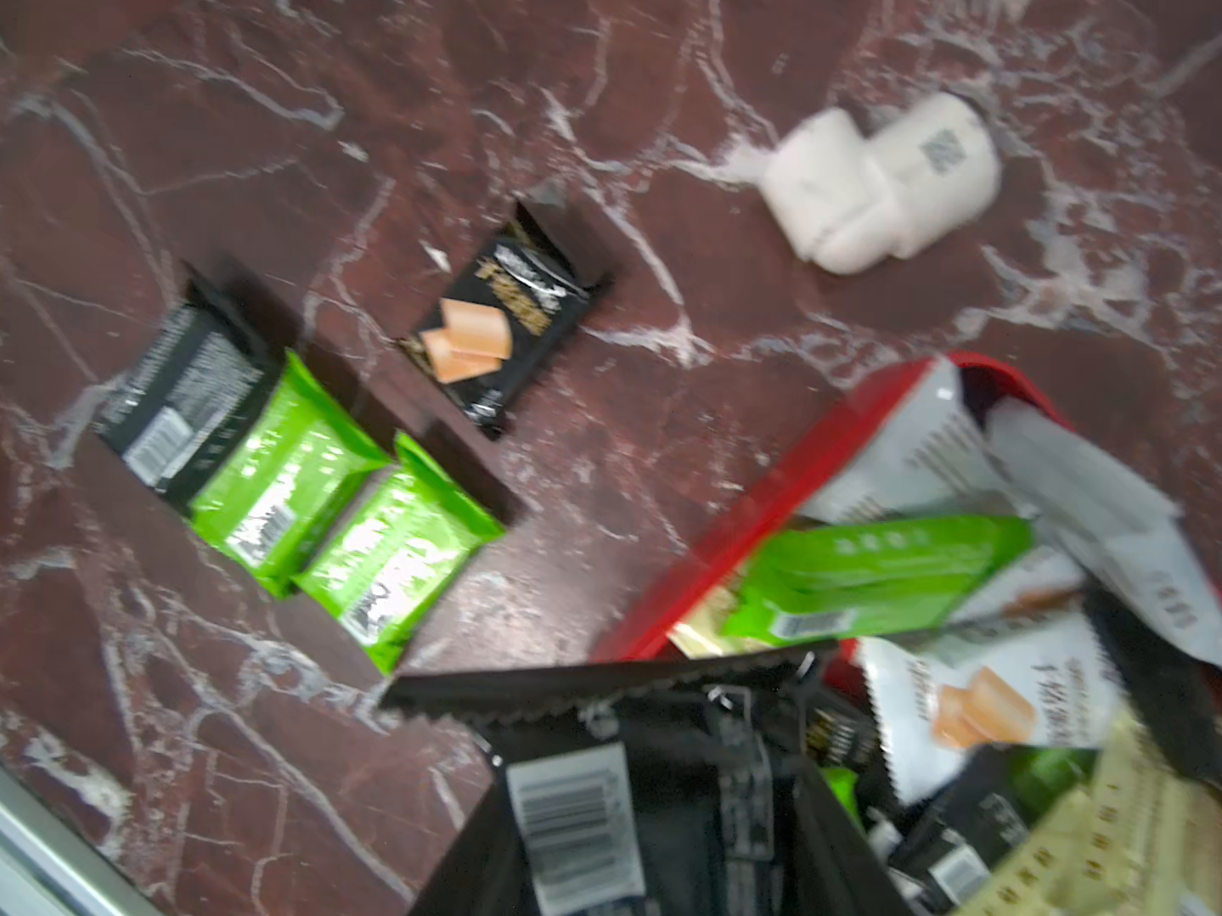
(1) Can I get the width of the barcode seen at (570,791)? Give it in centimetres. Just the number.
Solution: 1.5
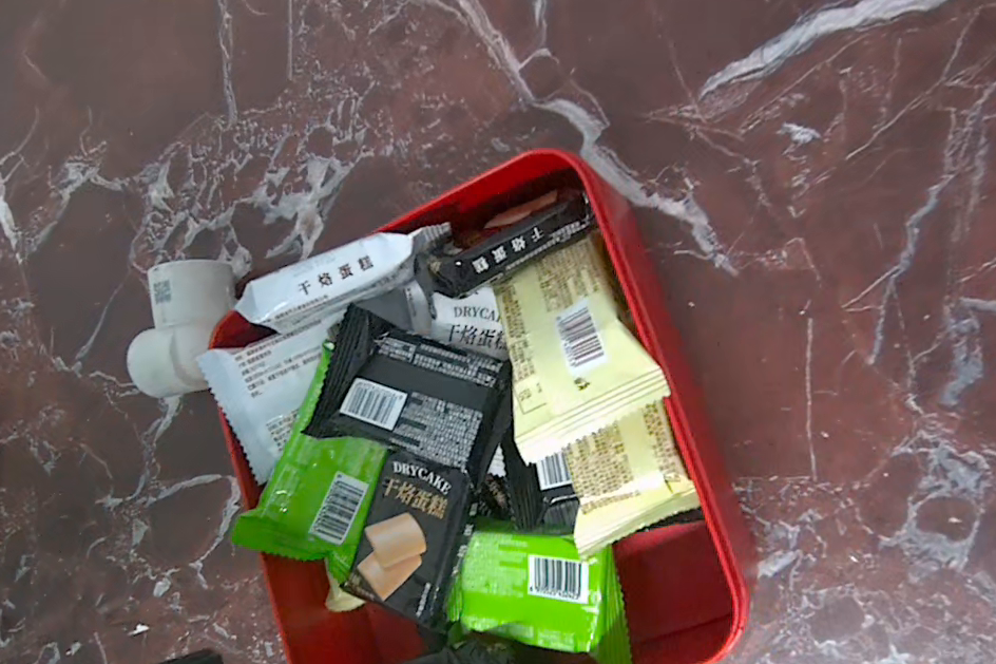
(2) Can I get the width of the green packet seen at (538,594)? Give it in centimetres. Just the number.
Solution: 4.3
